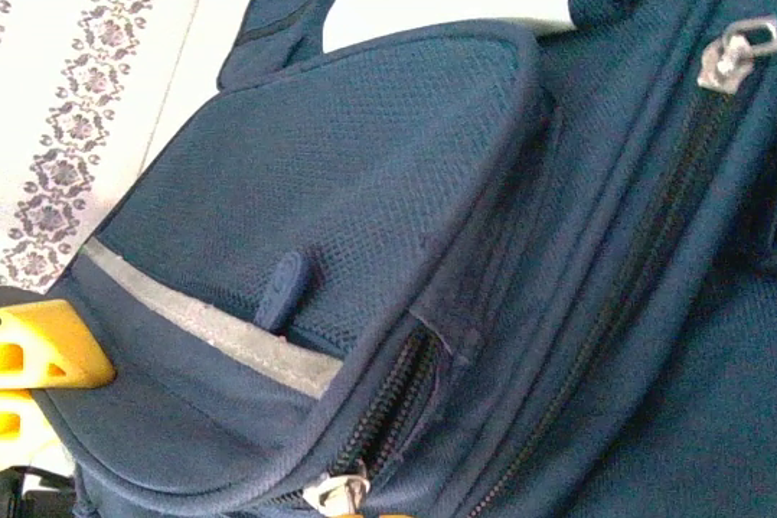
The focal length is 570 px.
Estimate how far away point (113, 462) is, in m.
0.148
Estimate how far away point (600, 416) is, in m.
0.152
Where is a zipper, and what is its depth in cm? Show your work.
Pixel: (730, 56)
Edge pixels: (515, 477), (759, 18)
Apparent span = sqrt((759 - 515)**2 + (477 - 18)**2) = 520 px
True span ~ 12.2 cm
Distance from the camera = focal length * true span / apparent span = 570 * 12.2 / 520 = 13.4 cm
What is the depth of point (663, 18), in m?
0.138
